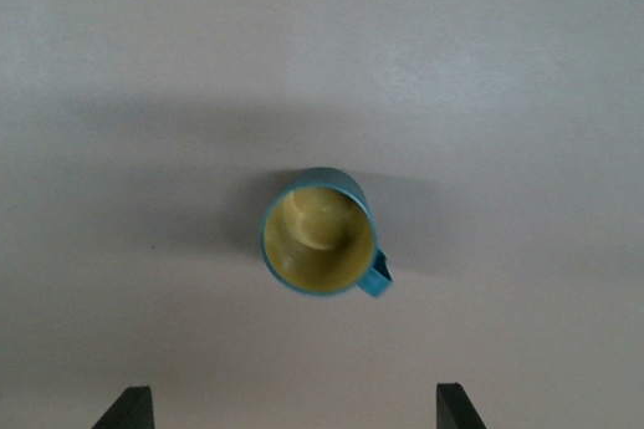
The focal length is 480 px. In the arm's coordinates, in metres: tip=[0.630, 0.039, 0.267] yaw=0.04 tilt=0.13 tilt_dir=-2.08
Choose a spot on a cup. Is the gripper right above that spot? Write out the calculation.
Cup: at (318, 236)
Where the gripper would land: (334, 213)
Error right in the image: about -0.014 m
Error up in the image: about -0.020 m
Image right, in the arm's axes = (cos(yaw), sin(yaw)) = (cos(0.04), sin(0.04)) = (0.999, 0.040)
Image up, in the arm's axes = (-sin(yaw), cos(yaw)) = (-0.040, 0.999)
Move = error right * image right + error up * image up = -0.014 * (0.999, 0.040) + (-0.020) * (-0.040, 0.999) = (-0.013, -0.021) m
Target = tip + move = (0.630, 0.039) + (-0.013, -0.021) = (0.617, 0.018) m
Distance to move = sqrt((-0.013)^2 + (-0.021)^2) = 0.025 m
Lined up (within 0.02 m)? 0.025 >= 0.02, so no
